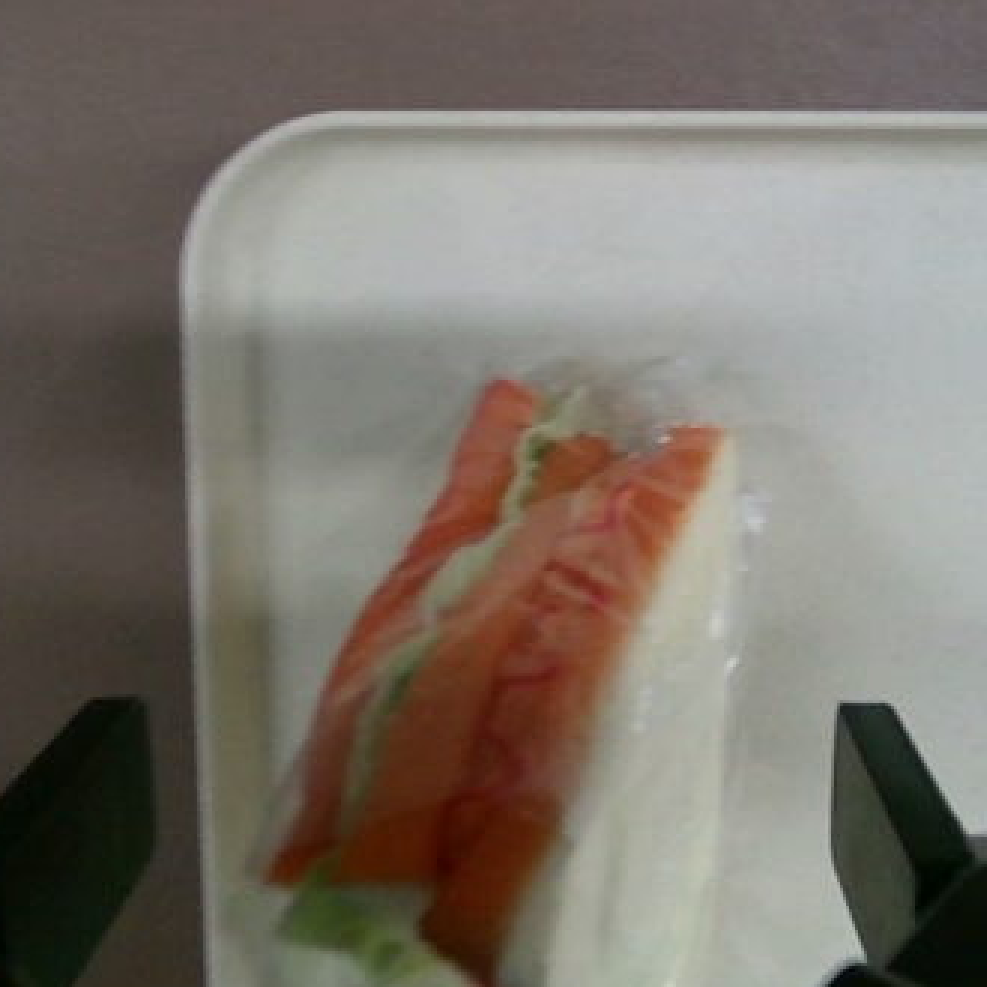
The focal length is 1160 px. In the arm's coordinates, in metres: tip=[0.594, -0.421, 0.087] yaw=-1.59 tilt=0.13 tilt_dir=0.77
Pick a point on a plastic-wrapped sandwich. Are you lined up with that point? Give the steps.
Plastic-wrapped sandwich: at (497, 841)
Spot straight below the gripper: (502, 718)
Offset right in the image ≈ 0.001 m
Offset up in the image ≈ -0.011 m
Image right, in the arm's axes = (cos(yaw), sin(yaw)) = (cos(-1.59), sin(-1.59)) = (-0.019, -1.000)
Image up, in the arm's axes = (-sin(yaw), cos(yaw)) = (1.000, -0.019)
Move = offset right × image right + offset up × image up = 0.001 × (-0.019, -1.000) + (-0.011) × (1.000, -0.019) = (-0.011, -0.001) m
Goal = tip + move = (0.594, -0.421) + (-0.011, -0.001) = (0.583, -0.422) m
Length of the move = √((-0.011)² + (-0.001)²) = 0.011 m
Lined up (within 0.02 m)? 0.011 < 0.02, so yes
